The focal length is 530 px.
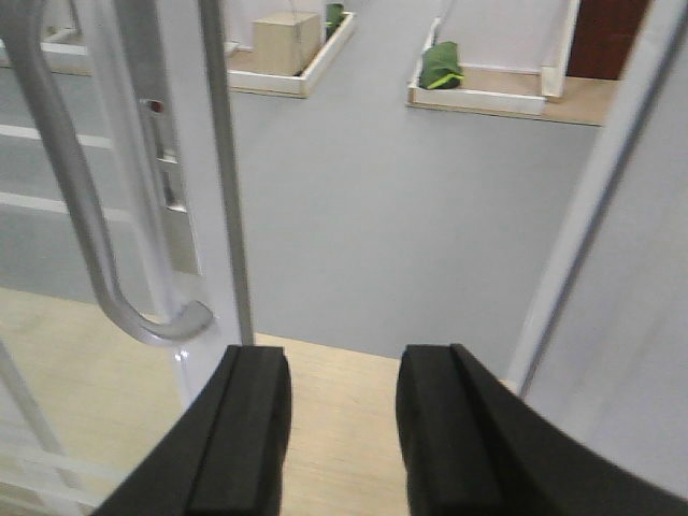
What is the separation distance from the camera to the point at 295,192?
1.955 m

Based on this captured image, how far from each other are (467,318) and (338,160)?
921 millimetres

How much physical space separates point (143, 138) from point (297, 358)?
3.454 feet

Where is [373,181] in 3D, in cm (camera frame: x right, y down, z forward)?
(10.4, -21.9, 203.0)

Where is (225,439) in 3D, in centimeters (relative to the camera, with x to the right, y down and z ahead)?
(-1.9, 3.2, 8.6)

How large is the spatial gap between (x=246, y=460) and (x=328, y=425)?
1173 mm

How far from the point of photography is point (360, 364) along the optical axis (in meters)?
1.326

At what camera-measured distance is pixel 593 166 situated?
304 millimetres

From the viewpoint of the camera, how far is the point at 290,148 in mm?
2211

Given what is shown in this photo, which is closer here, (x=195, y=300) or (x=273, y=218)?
(x=195, y=300)

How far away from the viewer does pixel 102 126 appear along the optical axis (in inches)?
14.24

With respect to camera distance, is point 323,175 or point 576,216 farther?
point 323,175

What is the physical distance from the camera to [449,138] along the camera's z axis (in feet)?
7.543

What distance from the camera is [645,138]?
280 mm

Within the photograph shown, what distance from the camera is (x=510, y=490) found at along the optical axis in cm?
7.5

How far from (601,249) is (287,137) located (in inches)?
80.84

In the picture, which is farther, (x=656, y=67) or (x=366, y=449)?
(x=366, y=449)

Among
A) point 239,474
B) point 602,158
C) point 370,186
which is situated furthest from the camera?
point 370,186

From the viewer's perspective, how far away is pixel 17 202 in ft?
1.384

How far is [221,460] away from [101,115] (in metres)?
0.331

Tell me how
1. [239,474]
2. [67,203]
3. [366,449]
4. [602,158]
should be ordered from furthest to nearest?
[366,449] → [67,203] → [602,158] → [239,474]

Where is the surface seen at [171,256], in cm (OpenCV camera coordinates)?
(-13.7, 1.4, 42.0)
